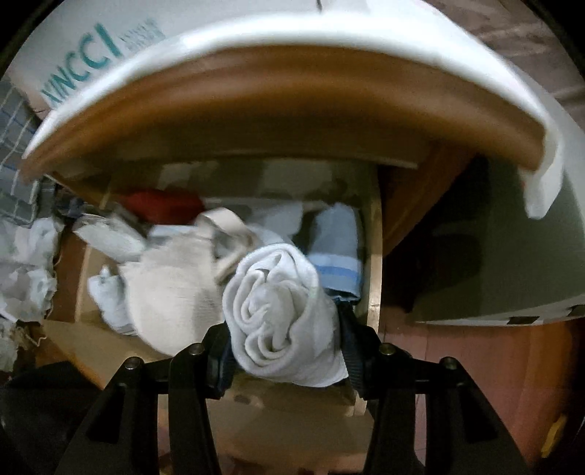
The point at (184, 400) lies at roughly 4.9 centimeters from the camera.
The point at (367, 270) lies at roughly 18.3 centimeters from the camera.
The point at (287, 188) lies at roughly 28.0 centimeters from the camera.
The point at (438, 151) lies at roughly 9.5 centimeters from the camera.
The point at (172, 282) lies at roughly 15.3 centimeters from the camera.
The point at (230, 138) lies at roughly 11.7 centimeters from the camera.
